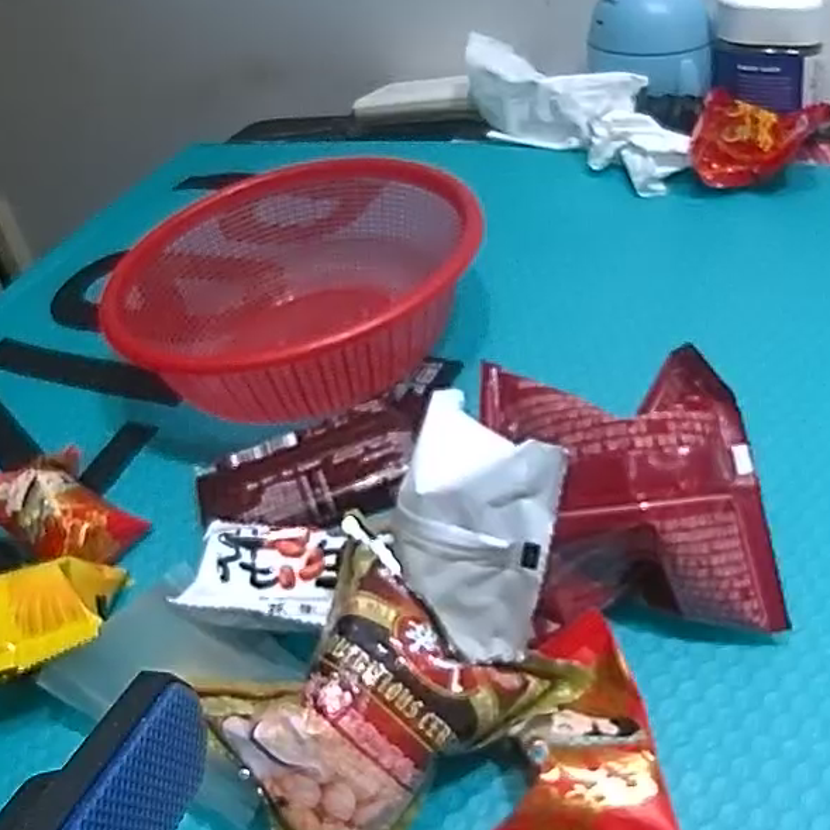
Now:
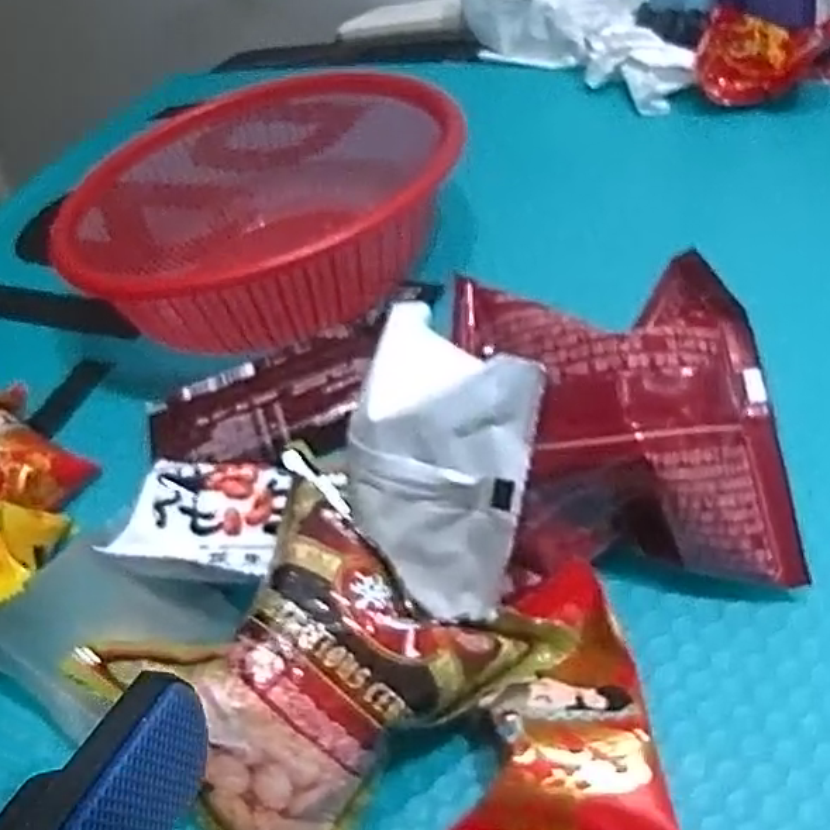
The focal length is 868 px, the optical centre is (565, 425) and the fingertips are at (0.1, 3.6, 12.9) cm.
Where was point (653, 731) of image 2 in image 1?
[657, 753]
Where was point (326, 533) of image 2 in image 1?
[382, 588]
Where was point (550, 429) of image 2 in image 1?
[569, 500]
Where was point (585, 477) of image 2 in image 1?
[598, 539]
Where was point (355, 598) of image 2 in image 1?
[409, 642]
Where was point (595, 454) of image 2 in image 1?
[606, 521]
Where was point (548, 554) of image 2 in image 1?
[566, 605]
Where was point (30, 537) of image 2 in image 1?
[93, 588]
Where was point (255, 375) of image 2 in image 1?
[298, 445]
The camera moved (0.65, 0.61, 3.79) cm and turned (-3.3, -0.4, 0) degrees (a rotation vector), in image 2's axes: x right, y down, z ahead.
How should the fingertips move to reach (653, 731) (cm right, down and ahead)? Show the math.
Match in image 1: (657, 753)
Lens distortion: too large to triangulate
Estimated depth ≈ 18.8 cm
Right of the camera ≈ 2.0 cm
Down from the camera ≈ 7.0 cm
Offset = (right, down, depth) - fingertips = (2.0, 7.0, 18.8) - (0.1, 3.6, 12.9) = (1.9, 3.4, 5.9) cm
If I closed now, would that point be between the fingertips? no
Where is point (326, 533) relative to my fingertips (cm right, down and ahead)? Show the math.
Match in image 1: (382, 588)
Lens distortion: small
Without the rotation = (382, 588) rotated by (3.3, 0.4, 0) degrees = (390, 537)
Parallax in x = 390 - 326 = 64 px
Pixels from centre = 390 - 565 = -175 px
Depth = (focal length · move right - pixels from centre · move ahead) / parallax = (868 · 0.65 - (-175) · 3.79) / 64 = (564.2 - (-663.25)) / 64 = 1227.45 / 64 = 19.2 cm
Right of the camera ≈ -5.5 cm
Down from the camera ≈ 2.5 cm
Offset = (right, down, depth) - fingertips = (-5.5, 2.5, 19.2) - (0.1, 3.6, 12.9) = (-5.6, -1.1, 6.3) cm
If I closed now, would that point be between the fingertips? no
